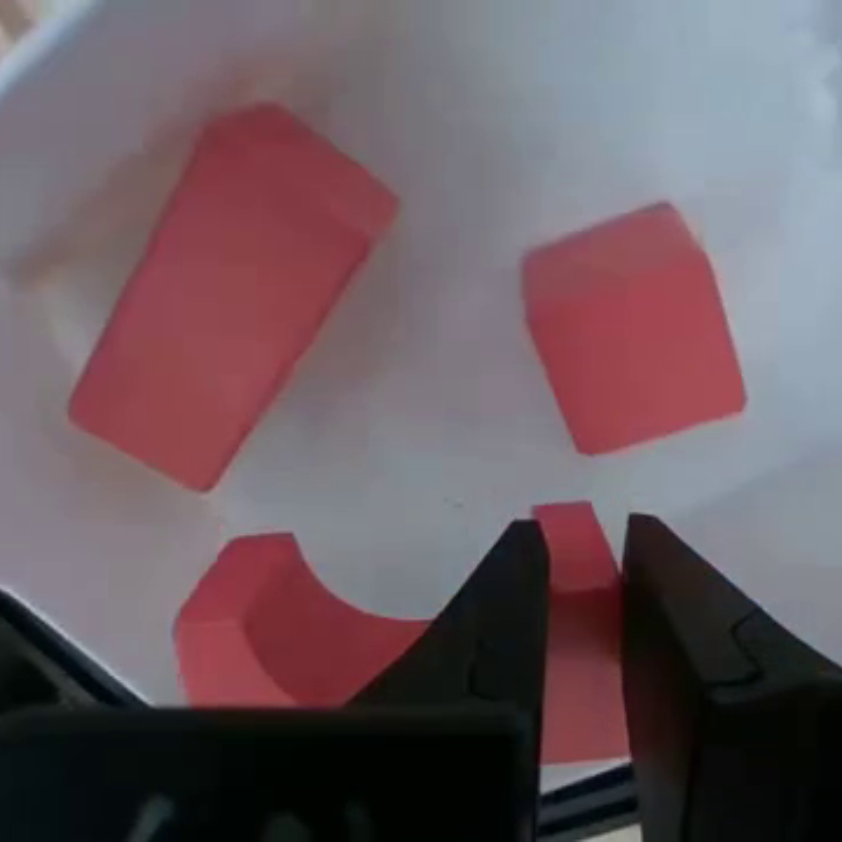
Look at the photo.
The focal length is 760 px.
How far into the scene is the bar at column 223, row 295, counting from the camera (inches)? 5.0 inches.
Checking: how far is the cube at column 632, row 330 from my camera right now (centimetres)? 12.5 centimetres.
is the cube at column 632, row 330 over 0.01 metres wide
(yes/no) Yes.
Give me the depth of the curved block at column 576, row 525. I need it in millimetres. 104 millimetres.
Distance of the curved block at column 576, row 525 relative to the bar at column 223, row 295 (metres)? 0.070 metres.
